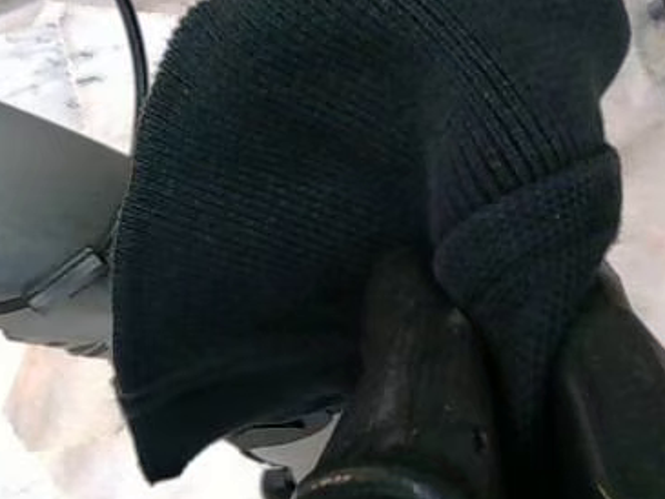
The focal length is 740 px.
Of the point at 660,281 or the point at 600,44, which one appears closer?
the point at 600,44

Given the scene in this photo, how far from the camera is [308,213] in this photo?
94mm

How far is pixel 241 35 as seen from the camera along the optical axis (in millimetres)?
83

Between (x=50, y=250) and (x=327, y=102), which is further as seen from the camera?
(x=50, y=250)

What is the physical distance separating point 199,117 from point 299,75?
0.013m

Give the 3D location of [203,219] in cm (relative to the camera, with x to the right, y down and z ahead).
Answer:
(-1.6, -0.4, 9.6)

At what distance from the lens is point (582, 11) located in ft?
0.251

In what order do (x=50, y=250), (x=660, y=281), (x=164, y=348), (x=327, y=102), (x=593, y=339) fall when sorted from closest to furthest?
(x=593, y=339) → (x=327, y=102) → (x=164, y=348) → (x=50, y=250) → (x=660, y=281)

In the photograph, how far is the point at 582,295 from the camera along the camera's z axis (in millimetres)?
66

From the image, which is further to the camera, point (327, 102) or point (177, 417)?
point (177, 417)

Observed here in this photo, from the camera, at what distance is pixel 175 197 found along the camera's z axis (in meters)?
0.094

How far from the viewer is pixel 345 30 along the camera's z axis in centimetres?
8.0

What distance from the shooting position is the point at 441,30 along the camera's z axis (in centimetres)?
7.5

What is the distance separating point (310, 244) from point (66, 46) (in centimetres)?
144.9

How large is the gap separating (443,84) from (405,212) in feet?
0.061

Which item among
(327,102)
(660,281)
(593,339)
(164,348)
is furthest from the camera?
(660,281)

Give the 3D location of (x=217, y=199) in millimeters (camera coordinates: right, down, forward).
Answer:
(-14, -6, 94)

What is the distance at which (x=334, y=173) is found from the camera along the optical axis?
0.090 meters

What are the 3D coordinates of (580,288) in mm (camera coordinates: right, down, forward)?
(23, 4, 66)

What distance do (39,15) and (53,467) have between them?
2.995 ft

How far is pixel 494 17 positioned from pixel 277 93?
26 mm

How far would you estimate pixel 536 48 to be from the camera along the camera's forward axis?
0.239 ft
